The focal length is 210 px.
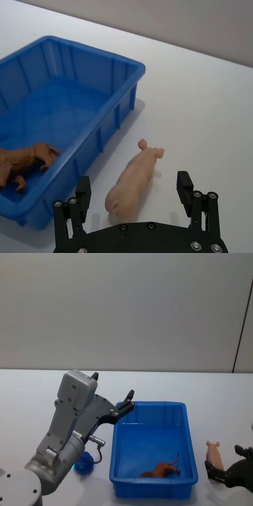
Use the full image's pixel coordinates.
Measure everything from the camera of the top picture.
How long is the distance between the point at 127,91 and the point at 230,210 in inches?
7.15

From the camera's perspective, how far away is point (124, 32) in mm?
525

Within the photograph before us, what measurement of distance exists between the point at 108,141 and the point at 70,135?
53 mm

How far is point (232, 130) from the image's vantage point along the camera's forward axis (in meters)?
0.31

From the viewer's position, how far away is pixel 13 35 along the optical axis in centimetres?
48.0

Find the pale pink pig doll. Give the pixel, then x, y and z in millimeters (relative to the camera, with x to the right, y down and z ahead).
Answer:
(131, 182), at (5, 51, 192)

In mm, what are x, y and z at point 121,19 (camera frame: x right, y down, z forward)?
(-11, -271, 522)

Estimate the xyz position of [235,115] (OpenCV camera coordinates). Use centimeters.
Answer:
(17.9, -1.9, 33.9)

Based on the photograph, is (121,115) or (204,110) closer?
(121,115)

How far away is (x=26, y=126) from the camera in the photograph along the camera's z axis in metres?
0.29

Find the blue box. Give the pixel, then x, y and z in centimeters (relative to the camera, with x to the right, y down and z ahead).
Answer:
(91,48), at (-5.2, -11.8, 31.4)

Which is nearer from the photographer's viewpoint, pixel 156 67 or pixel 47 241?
pixel 47 241

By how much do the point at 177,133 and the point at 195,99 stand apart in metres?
0.09

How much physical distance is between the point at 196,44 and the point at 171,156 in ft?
1.06

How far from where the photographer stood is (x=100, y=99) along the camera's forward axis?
1.113 feet

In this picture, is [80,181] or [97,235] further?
[80,181]

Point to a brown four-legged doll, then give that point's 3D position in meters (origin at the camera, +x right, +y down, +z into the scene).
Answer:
(9, 161), at (-0.121, 0.036, 0.214)

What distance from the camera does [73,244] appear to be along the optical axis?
103 millimetres

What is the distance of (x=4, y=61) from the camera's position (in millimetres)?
277

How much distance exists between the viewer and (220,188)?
0.815 ft
